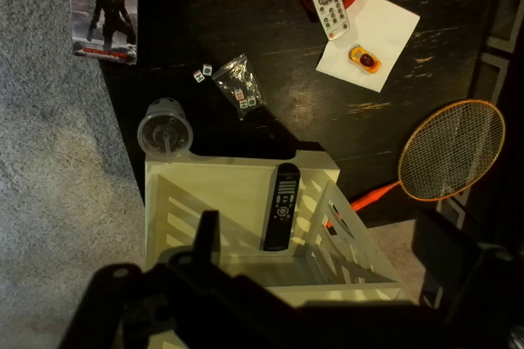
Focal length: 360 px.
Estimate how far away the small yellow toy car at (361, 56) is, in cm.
79.9
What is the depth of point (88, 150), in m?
1.586
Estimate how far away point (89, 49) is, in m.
0.602
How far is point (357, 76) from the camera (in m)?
0.786
